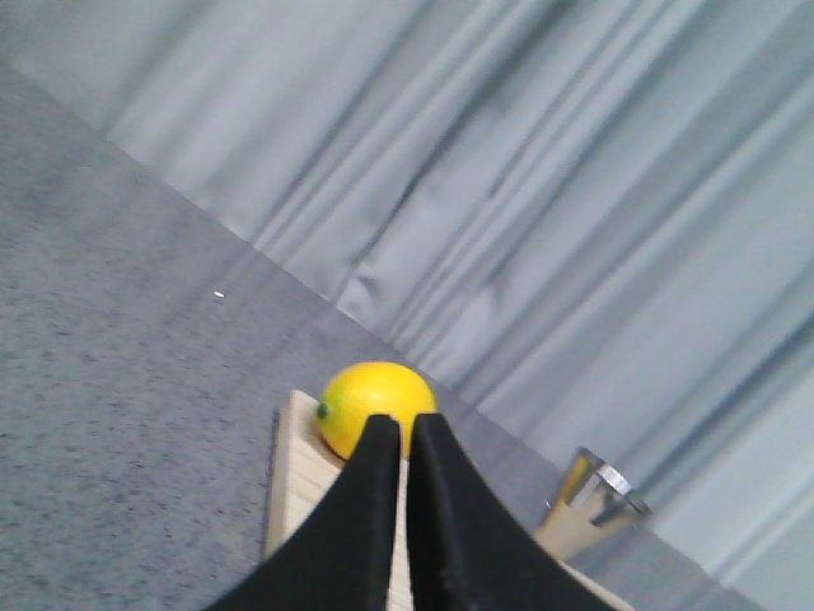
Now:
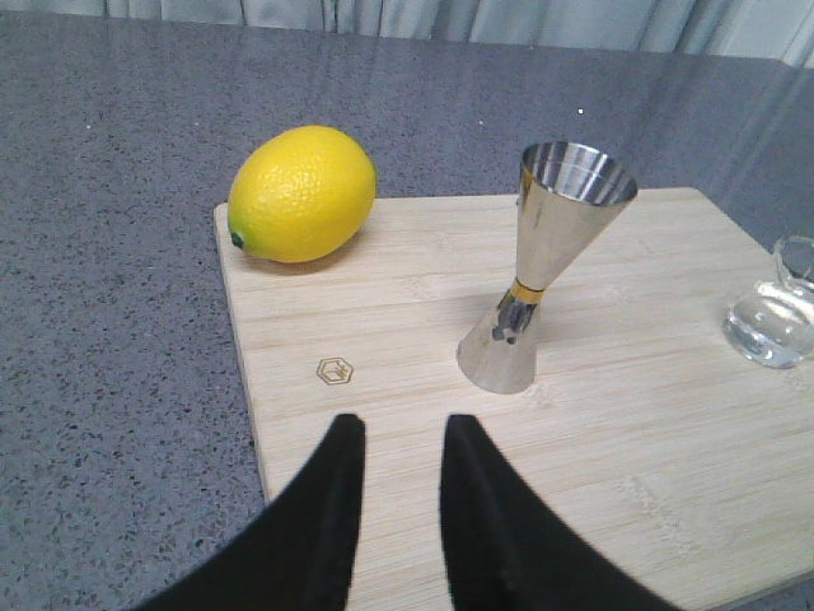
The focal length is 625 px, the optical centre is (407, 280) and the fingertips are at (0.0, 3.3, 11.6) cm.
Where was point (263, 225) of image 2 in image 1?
[351, 408]
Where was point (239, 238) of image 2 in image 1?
[327, 410]
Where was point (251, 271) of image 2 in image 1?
[307, 444]
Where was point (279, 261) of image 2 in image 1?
[328, 450]
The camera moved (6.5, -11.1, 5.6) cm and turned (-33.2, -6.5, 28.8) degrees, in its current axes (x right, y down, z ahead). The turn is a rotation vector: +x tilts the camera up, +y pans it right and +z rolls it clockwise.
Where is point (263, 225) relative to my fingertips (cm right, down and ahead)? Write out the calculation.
Match in image 1: (351, 408)
Lens distortion: small
With the camera's turn undone = (351, 408) rotated by (33.2, 6.5, -28.8) degrees = (397, 42)
Parallax in y = 42 - 225 = -183 px
Pixels from centre = 42 - 280 = -238 px
Depth = (focal length * move down - pixels from centre * move ahead) / parallax = (625 * (-11.1) - (-238) * 5.6) / (-183) = (-6937.5 - (-1332.8)) / (-183) = -5604.7 / (-183) = 30.6 cm
Right of the camera = (x - centre x) * depth / focal length = (263 - 407) * 30.6 / 625 = -7.1 cm
Down from the camera = (y - centre y) * depth / focal length = (225 - 280) * 30.6 / 625 = -2.7 cm
Offset = (right, down, depth) - fingertips = (-7.1, -2.7, 30.6) - (0.0, 3.3, 11.6) = (-7.1, -6.0, 19.0) cm
Would closing now pinch that exact spot? no
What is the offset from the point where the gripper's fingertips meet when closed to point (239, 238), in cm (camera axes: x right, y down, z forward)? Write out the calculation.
Match in image 1: (327, 410)
Lens distortion: small
With the camera's turn undone = (327, 410) rotated by (33.2, 6.5, -28.8) degrees = (377, 56)
Parallax in y = 56 - 238 = -182 px
Pixels from centre = 56 - 280 = -224 px
Depth = (focal length * move down - pixels from centre * move ahead) / parallax = (625 * (-11.1) - (-224) * 5.6) / (-182) = (-6937.5 - (-1254.4)) / (-182) = -5683.1 / (-182) = 31.2 cm
Right of the camera = (x - centre x) * depth / focal length = (239 - 407) * 31.2 / 625 = -8.4 cm
Down from the camera = (y - centre y) * depth / focal length = (238 - 280) * 31.2 / 625 = -2.1 cm
Offset = (right, down, depth) - fingertips = (-8.4, -2.1, 31.2) - (0.0, 3.3, 11.6) = (-8.4, -5.4, 19.6) cm
Would closing now pinch that exact spot? no
